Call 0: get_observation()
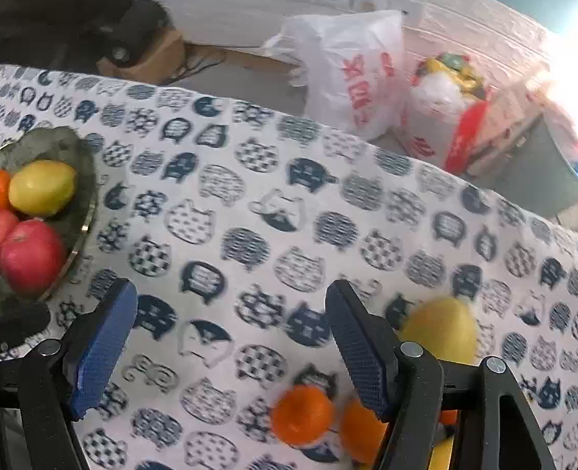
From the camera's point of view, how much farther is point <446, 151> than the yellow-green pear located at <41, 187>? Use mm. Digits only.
349
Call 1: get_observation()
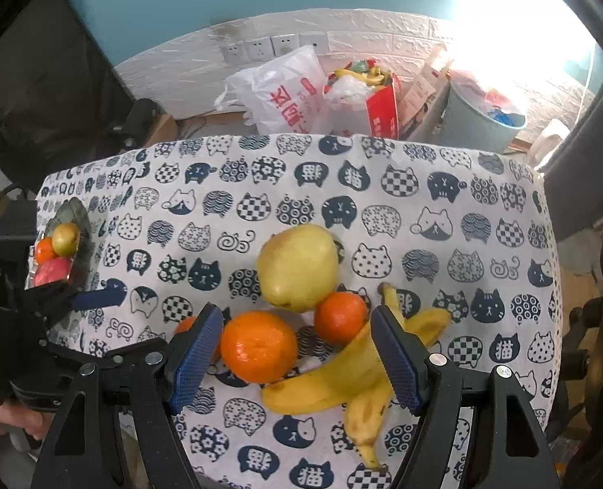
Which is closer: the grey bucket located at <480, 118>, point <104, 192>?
point <104, 192>
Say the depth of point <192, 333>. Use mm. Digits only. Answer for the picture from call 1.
85
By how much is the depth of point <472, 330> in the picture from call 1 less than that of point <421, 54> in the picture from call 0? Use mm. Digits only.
455
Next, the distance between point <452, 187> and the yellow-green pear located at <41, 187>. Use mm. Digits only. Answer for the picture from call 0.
421
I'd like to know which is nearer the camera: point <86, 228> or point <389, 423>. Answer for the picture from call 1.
point <389, 423>
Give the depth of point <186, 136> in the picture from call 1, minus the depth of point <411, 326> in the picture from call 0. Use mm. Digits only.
657
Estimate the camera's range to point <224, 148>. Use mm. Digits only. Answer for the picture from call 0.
294
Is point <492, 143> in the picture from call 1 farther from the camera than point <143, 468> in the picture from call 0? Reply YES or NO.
YES
